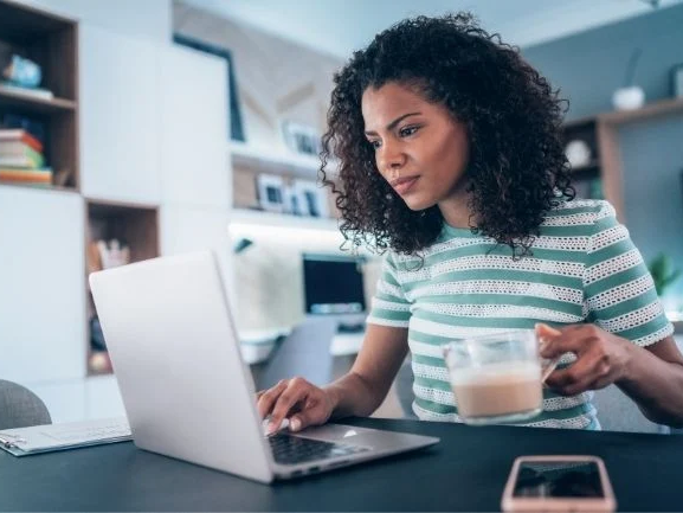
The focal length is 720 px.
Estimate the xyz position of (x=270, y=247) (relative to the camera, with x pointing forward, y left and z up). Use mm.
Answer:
(4725, 467, 62)

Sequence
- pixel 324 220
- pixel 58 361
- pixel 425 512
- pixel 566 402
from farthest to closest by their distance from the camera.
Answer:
1. pixel 324 220
2. pixel 58 361
3. pixel 566 402
4. pixel 425 512

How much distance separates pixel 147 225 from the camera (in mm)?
3494

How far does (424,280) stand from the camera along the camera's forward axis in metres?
1.39

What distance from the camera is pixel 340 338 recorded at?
4.48 metres

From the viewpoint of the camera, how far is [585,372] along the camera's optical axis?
81 centimetres

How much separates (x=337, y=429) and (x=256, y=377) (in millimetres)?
2909

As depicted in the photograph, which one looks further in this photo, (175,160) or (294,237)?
(294,237)

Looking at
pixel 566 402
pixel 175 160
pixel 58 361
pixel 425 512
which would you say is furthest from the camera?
pixel 175 160

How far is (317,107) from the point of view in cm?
528

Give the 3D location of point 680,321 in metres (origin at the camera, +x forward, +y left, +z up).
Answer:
(4.28, -2.03, -0.39)

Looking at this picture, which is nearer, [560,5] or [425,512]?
[425,512]

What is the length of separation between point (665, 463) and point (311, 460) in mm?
361

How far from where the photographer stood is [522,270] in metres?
1.23

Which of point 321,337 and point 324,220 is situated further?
point 324,220

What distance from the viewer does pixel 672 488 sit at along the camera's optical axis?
63cm

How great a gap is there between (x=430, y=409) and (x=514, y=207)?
15.3 inches

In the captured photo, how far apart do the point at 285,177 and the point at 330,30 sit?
3.70ft

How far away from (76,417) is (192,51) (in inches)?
75.1

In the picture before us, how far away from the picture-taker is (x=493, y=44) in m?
1.37

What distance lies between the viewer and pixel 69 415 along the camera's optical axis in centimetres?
301

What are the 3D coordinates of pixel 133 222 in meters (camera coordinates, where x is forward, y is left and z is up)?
(3.54, 1.03, 0.17)

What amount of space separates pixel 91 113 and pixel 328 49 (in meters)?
2.56
